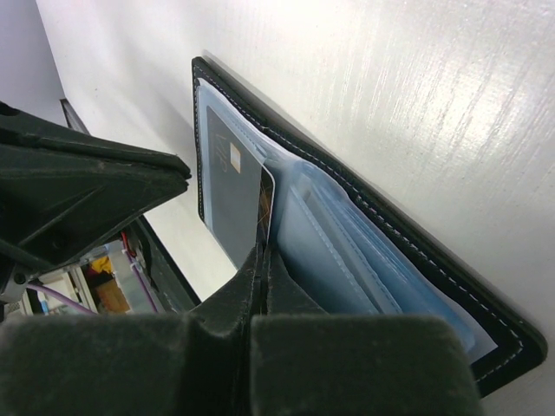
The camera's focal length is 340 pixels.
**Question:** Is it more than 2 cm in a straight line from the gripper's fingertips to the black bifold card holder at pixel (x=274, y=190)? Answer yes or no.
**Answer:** yes

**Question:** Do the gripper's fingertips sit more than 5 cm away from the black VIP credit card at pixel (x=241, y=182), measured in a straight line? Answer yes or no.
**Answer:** no

